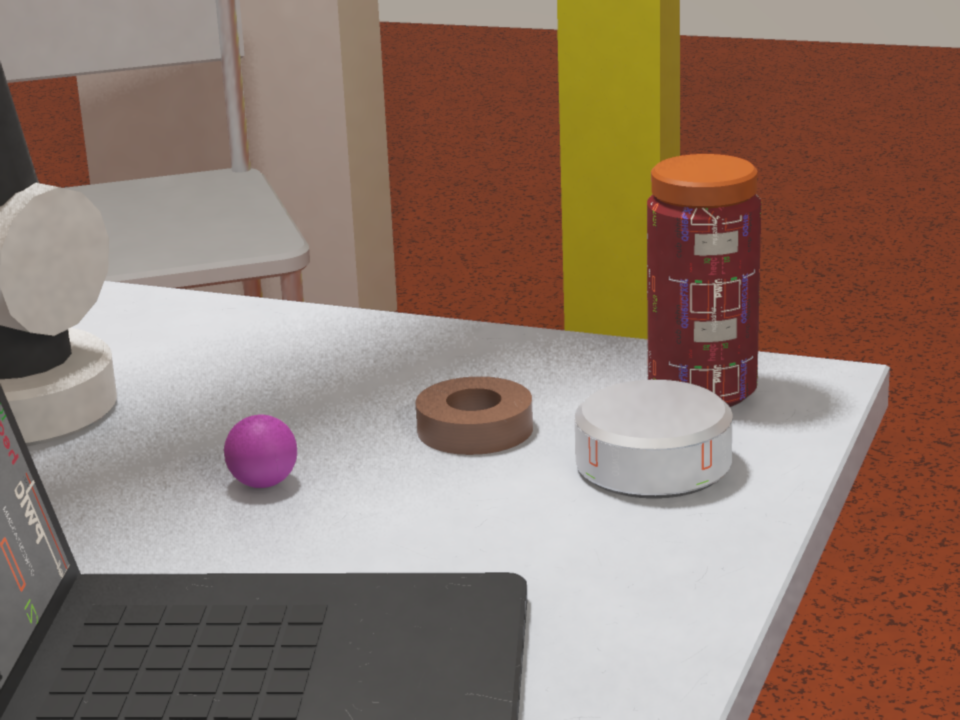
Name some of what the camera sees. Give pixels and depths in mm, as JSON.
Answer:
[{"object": "jar", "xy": [704, 274], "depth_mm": 1014}]

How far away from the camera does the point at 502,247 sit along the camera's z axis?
12.065 feet

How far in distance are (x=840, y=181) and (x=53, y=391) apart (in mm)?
3163

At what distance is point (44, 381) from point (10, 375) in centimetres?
2.2

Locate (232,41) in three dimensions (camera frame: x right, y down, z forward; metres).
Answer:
(-0.350, -0.451, 2.557)

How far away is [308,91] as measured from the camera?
308.1 centimetres

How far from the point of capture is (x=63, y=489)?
991 millimetres

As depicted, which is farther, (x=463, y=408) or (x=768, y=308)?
(x=768, y=308)

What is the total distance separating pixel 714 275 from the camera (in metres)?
1.014

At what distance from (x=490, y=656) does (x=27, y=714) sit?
0.200m

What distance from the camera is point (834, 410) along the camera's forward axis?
3.433 ft

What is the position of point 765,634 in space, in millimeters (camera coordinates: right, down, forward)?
(131, 126, 829)

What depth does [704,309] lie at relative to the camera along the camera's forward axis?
1022mm

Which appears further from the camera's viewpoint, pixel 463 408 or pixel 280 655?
pixel 463 408

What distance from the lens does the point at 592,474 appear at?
37.91 inches

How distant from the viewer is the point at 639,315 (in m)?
3.163

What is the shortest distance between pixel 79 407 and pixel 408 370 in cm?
20.4

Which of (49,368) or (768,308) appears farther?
(768,308)
